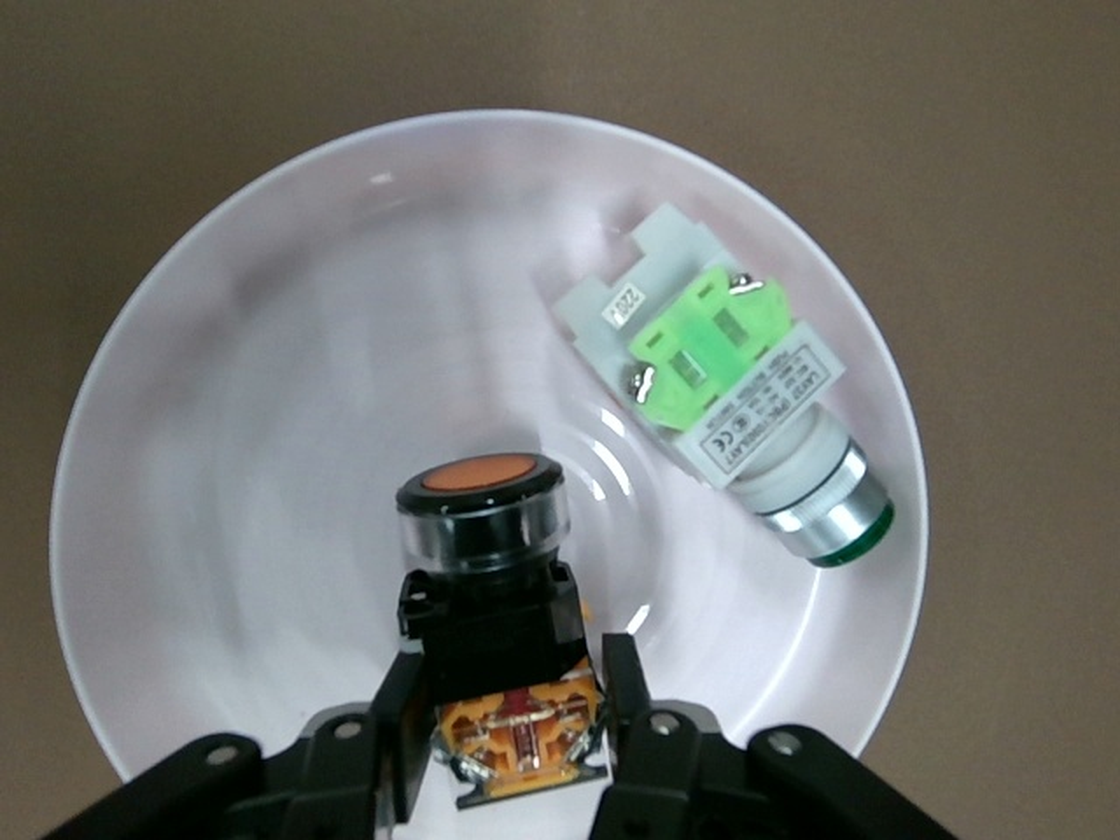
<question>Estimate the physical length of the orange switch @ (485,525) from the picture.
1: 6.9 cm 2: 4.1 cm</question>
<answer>1</answer>
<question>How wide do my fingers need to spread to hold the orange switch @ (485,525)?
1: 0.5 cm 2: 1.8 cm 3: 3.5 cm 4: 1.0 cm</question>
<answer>3</answer>
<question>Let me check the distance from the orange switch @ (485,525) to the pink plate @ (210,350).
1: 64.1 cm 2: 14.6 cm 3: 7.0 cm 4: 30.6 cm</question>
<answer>3</answer>
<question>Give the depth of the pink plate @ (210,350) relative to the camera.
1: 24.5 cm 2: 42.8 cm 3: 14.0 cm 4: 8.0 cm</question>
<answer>3</answer>
